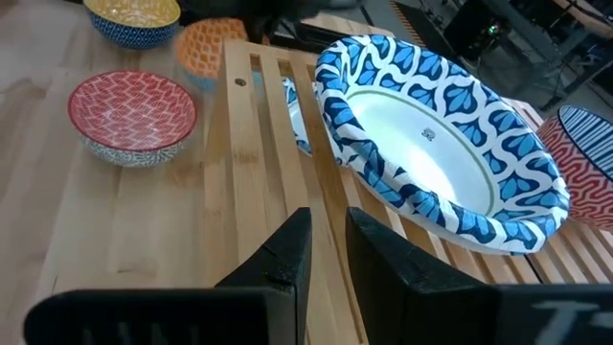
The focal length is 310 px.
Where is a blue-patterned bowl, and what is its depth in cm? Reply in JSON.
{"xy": [443, 151], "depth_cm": 25.8}
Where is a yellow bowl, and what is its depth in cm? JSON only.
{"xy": [154, 14], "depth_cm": 46.6}
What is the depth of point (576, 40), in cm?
283.9
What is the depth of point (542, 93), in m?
3.321
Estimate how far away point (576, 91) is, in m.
3.504
